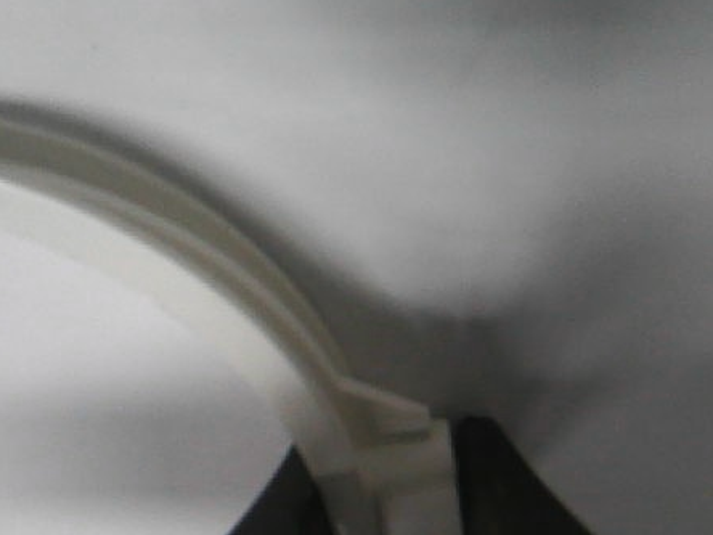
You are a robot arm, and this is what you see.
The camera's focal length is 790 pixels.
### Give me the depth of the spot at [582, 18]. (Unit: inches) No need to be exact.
4 inches

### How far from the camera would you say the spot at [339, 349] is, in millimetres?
111 millimetres

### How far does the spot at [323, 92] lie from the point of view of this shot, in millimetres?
99 millimetres

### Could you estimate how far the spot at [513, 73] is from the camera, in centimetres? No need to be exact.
10 centimetres

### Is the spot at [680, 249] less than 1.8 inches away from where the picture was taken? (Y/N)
N

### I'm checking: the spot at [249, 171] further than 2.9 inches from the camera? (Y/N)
Y

